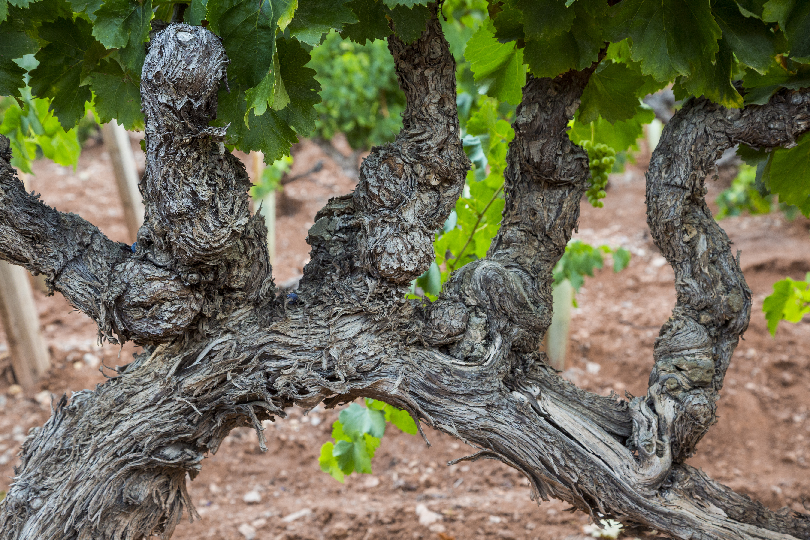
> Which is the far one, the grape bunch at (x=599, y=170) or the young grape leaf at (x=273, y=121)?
The grape bunch.
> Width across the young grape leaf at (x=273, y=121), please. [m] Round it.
Around 0.13 m.
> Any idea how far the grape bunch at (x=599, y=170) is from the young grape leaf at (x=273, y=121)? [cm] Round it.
Around 49 cm.
